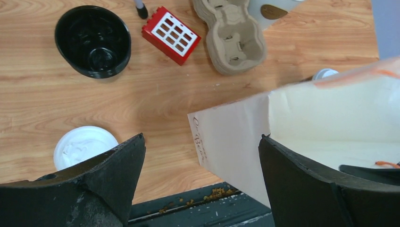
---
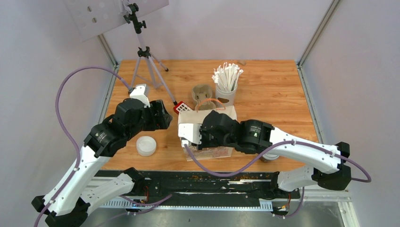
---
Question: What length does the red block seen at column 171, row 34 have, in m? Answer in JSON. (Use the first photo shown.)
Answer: {"value_m": 0.098}

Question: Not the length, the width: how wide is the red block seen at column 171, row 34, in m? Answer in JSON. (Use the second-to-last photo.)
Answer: {"value_m": 0.070}

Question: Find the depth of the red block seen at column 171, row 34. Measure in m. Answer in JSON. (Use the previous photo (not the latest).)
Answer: {"value_m": 0.389}

